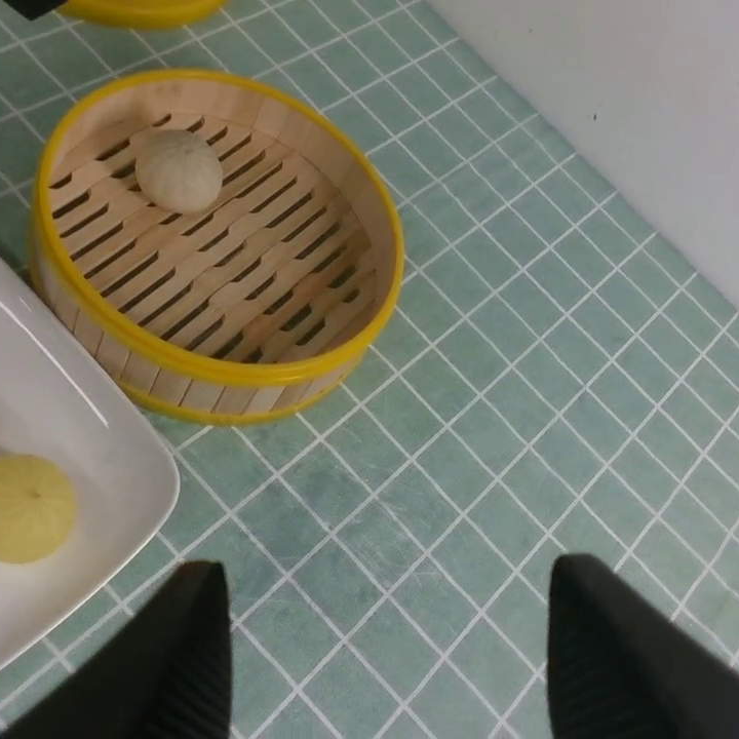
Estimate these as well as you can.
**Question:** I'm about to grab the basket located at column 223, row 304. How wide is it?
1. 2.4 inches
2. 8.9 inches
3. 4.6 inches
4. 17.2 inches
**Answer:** 2

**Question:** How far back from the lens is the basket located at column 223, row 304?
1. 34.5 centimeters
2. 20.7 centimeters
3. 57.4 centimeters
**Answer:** 3

